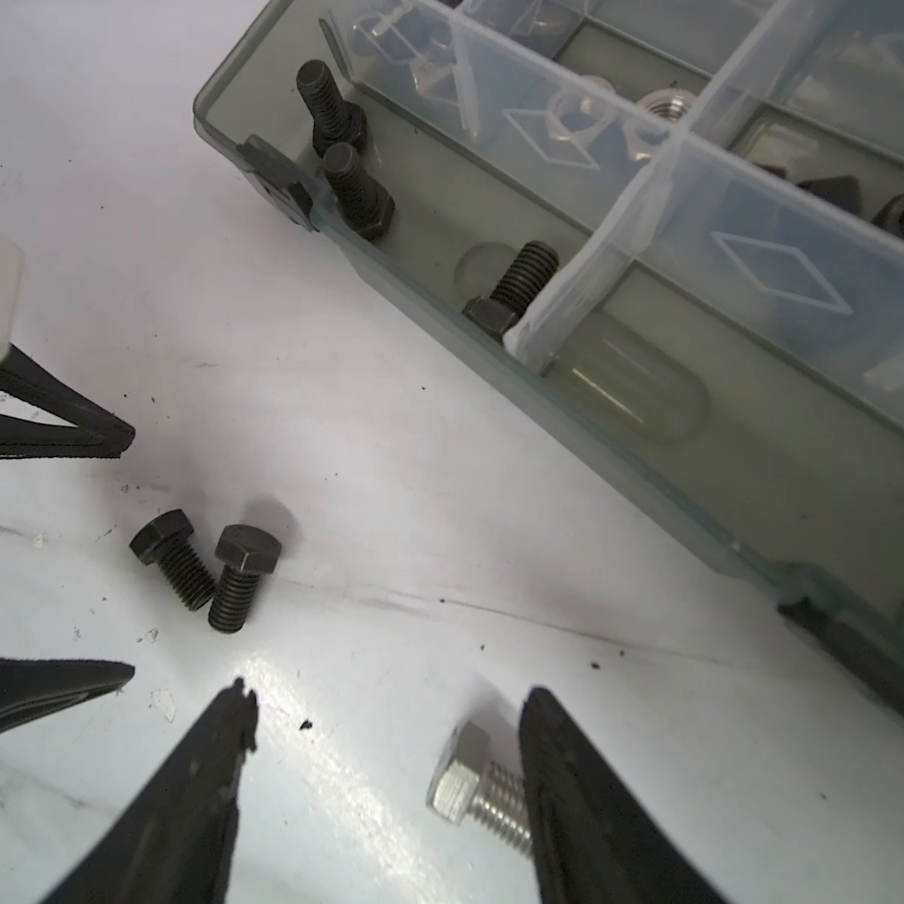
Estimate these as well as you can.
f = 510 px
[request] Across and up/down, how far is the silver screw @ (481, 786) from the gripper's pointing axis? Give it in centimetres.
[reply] 2.9 centimetres right; 5.9 centimetres down.
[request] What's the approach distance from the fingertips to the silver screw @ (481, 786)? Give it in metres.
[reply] 0.021 metres.
